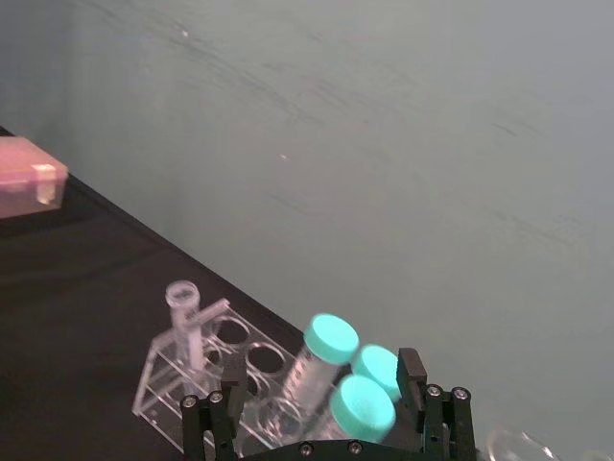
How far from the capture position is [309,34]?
2.270 ft

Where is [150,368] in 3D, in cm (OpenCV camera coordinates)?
(-10.4, 9.2, 25.2)

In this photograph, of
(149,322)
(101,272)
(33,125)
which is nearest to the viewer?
(149,322)

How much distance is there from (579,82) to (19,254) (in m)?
0.735

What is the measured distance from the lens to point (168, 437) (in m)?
0.267

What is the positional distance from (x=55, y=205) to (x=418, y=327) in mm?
639

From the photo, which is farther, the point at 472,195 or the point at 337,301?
the point at 337,301

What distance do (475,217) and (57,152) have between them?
1.095 metres

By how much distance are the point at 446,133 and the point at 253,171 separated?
39.4 centimetres

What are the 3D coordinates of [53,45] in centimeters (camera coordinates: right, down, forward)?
(-64.3, -47.3, 95.4)

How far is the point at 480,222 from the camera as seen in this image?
642mm

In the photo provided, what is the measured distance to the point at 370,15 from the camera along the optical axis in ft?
2.100

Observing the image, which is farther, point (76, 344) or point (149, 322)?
point (149, 322)

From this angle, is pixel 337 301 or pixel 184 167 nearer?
pixel 337 301

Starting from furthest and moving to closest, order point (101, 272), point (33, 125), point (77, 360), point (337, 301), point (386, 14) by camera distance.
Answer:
point (33, 125) → point (337, 301) → point (386, 14) → point (101, 272) → point (77, 360)

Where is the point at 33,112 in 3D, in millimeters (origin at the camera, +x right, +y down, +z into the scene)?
(-771, -335, 1059)

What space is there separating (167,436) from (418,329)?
0.578m

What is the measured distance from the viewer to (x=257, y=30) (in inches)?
28.78

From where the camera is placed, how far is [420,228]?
0.692 meters

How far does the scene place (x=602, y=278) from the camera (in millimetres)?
581

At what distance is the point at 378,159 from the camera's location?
69.5cm

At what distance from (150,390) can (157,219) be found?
74.7 centimetres

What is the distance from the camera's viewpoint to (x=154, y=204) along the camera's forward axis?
3.124 ft
